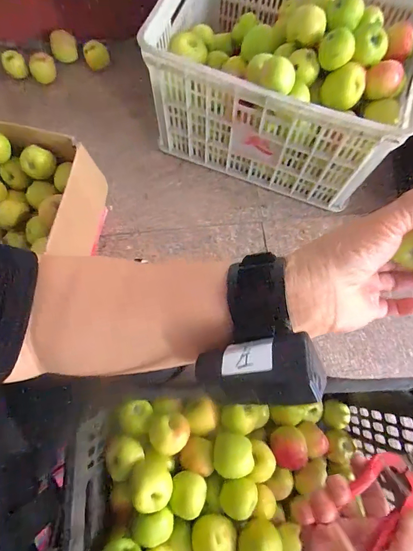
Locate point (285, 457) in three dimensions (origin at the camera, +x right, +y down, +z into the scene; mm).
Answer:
(134, 310, 524)

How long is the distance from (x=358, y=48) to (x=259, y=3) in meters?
0.334

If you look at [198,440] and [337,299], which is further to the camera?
[198,440]

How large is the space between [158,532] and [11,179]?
69.9 cm

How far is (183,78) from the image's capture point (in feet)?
2.138

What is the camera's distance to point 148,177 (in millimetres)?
889

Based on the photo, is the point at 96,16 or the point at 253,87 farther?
the point at 96,16

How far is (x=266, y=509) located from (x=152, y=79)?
83.0 centimetres

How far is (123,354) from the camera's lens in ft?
0.729

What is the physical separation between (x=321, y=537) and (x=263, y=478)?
0.268 meters

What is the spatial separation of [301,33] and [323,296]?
0.639m

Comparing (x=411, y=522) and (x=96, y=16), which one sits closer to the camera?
(x=411, y=522)

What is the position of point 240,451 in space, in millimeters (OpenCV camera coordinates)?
(52, 272, 477)

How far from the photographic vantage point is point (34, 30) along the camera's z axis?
948 millimetres

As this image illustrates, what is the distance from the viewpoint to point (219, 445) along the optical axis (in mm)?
492

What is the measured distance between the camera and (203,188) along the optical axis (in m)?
0.868

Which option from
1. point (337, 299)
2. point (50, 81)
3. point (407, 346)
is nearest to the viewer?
point (337, 299)

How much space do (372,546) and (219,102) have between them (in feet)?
2.380

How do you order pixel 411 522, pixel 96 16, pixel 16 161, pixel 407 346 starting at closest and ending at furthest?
pixel 411 522, pixel 16 161, pixel 407 346, pixel 96 16

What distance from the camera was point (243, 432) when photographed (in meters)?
0.490

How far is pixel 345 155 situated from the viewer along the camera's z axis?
0.673 m

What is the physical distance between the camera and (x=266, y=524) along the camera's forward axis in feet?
1.527

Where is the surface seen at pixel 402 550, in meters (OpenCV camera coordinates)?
(0.144, 0.203, 0.224)
